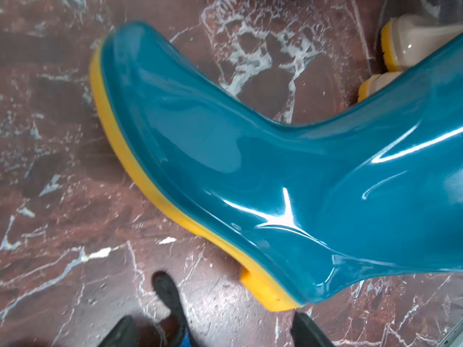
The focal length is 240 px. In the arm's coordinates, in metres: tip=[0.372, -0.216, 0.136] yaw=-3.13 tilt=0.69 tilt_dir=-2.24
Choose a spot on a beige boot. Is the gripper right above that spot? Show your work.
Beige boot: pixel (410, 37)
Where the gripper would land: (146, 259)
Offset right in the picture ~ 0.310 m
Offset up in the picture ~ 0.234 m
Picture right, in the arm's axes = (cos(yaw), sin(yaw)) = (cos(-3.13), sin(-3.13)) = (-1.000, -0.012)
Picture up, in the arm's axes = (-sin(yaw), cos(yaw)) = (0.012, -1.000)
Move = offset right * picture right + offset up * picture up = 0.310 * (-1.000, -0.012) + 0.234 * (0.012, -1.000) = (-0.307, -0.238) m
New position = tip + move = (0.372, -0.216) + (-0.307, -0.238) = (0.065, -0.454) m
Length of the move = sqrt((-0.307)**2 + (-0.238)**2) = 0.388 m
Lined up (within 0.02 m)? 0.388 >= 0.02, so no
